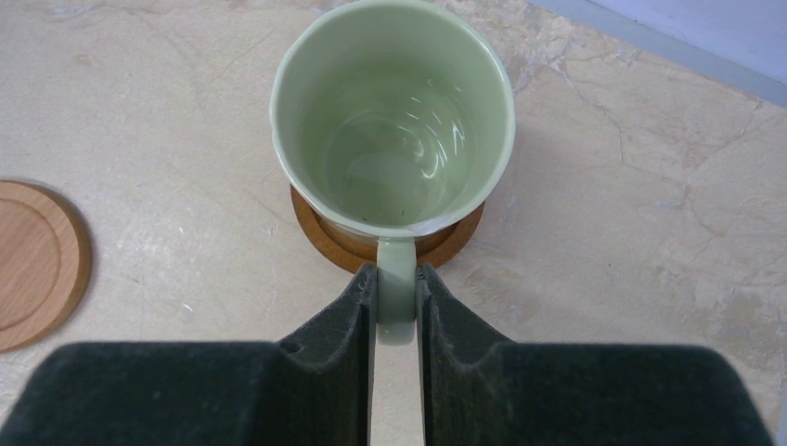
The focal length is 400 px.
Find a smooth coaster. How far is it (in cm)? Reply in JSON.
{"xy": [45, 242], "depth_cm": 21.0}
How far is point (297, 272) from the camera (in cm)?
22.5
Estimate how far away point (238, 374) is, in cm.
3.3
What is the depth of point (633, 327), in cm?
23.8
